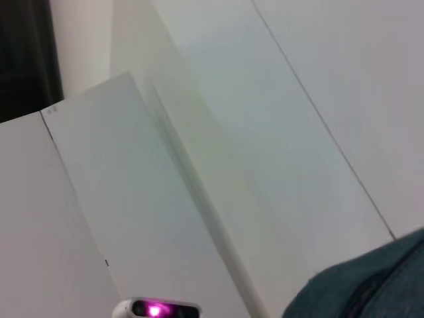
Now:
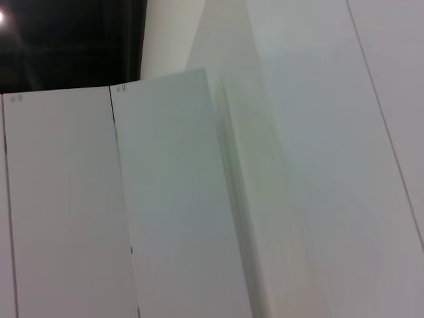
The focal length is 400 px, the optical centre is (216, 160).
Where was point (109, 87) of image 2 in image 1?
[40, 112]
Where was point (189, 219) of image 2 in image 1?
[152, 216]
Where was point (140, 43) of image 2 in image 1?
[56, 64]
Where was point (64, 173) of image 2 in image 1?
[17, 205]
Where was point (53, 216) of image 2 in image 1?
[18, 250]
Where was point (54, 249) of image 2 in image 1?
[27, 280]
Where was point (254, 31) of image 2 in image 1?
[167, 27]
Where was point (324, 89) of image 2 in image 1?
[241, 64]
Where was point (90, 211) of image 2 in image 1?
[53, 235]
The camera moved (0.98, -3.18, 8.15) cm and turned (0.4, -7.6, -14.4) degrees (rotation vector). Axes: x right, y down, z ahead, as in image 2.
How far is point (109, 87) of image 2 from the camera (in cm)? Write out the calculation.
Same point in image 1: (40, 112)
Lens distortion: small
With the camera's turn undone = (40, 112) rotated by (-0.4, 7.6, 14.4) degrees = (116, 83)
Disparity in x = 116 − 109 = 7 px, too small to triangulate
Estimated depth ≈ 152.4 cm
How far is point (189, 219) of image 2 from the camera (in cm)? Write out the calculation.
Same point in image 1: (152, 216)
Lens distortion: small
With the camera's turn undone = (152, 216) rotated by (-0.4, 7.6, 14.4) degrees = (193, 207)
Disparity in y = 207 − 219 = -12 px
Pixels from centre = 207 − 160 = 47 px
Depth = (focal length × move down − pixels from centre × move ahead) / disparity = (400 × (-3.18) − 47 × 8.15) / (-12) = (-1272 − 383.05) / (-12) = -1655.05 / (-12) = 137.9 cm
